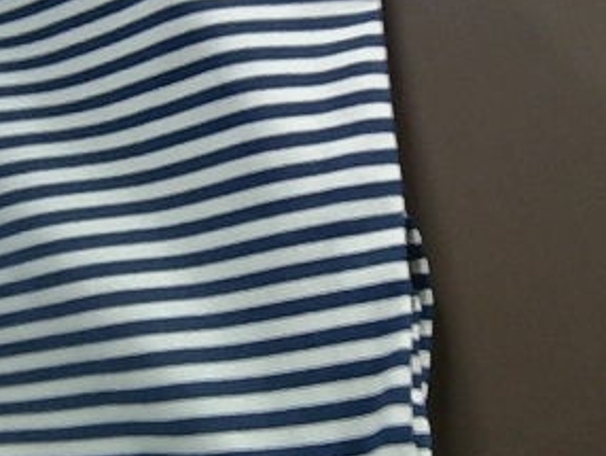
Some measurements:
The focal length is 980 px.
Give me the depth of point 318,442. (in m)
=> 0.227 m
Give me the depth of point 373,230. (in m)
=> 0.222 m
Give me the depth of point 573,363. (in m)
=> 0.216 m
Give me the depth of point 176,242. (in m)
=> 0.234 m
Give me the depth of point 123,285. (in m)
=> 0.235 m
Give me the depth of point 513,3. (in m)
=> 0.213 m
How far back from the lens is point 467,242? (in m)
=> 0.218 m
